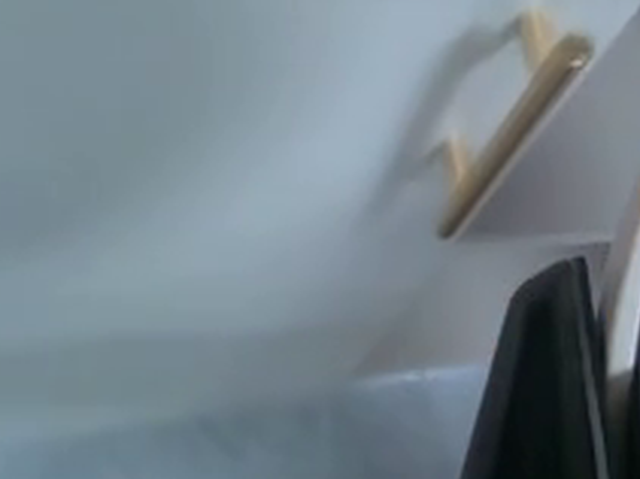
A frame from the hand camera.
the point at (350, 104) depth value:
37.0 centimetres
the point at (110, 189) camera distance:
40.7 centimetres
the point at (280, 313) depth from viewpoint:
60.3 centimetres
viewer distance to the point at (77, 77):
32.6 centimetres
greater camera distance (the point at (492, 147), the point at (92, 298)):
the point at (92, 298)
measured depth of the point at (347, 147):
40.4 centimetres
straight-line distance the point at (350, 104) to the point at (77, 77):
9.4 centimetres
